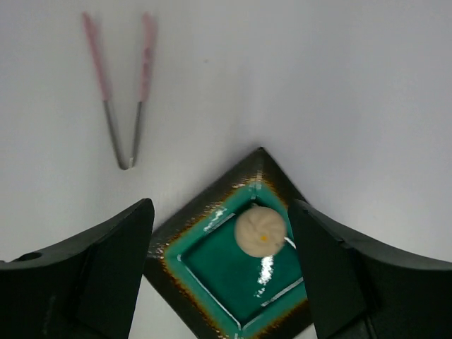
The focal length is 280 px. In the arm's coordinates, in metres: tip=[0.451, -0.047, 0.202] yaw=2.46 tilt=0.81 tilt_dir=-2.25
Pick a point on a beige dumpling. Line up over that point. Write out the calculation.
Beige dumpling: at (261, 232)
Going straight down, the gripper lands at: (225, 180)
Offset right in the image ≈ 0.041 m
Offset up in the image ≈ -0.055 m
Image right, in the arm's axes = (cos(yaw), sin(yaw)) = (cos(2.46), sin(2.46)) = (-0.777, 0.630)
Image up, in the arm's axes = (-sin(yaw), cos(yaw)) = (-0.630, -0.777)
Move = offset right × image right + offset up × image up = 0.041 × (-0.777, 0.630) + (-0.055) × (-0.630, -0.777) = (0.003, 0.069) m
New position = tip + move = (0.451, -0.047) + (0.003, 0.069) = (0.454, 0.022) m
Distance to move = √(0.003² + 0.069²) = 0.069 m
Lined up before the move (within 0.02 m)? 0.069 ≥ 0.02, so no
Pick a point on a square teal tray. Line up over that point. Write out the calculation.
Square teal tray: at (228, 293)
Going straight down, the gripper lands at: (225, 180)
Offset right in the image ≈ 0.006 m
Offset up in the image ≈ -0.142 m
Image right, in the arm's axes = (cos(yaw), sin(yaw)) = (cos(2.46), sin(2.46)) = (-0.777, 0.630)
Image up, in the arm's axes = (-sin(yaw), cos(yaw)) = (-0.630, -0.777)
Move = offset right × image right + offset up × image up = 0.006 × (-0.777, 0.630) + (-0.142) × (-0.630, -0.777) = (0.085, 0.114) m
New position = tip + move = (0.451, -0.047) + (0.085, 0.114) = (0.536, 0.067) m
Distance to move = √(0.085² + 0.114²) = 0.142 m
Lined up before the move (within 0.02 m)? 0.142 ≥ 0.02, so no
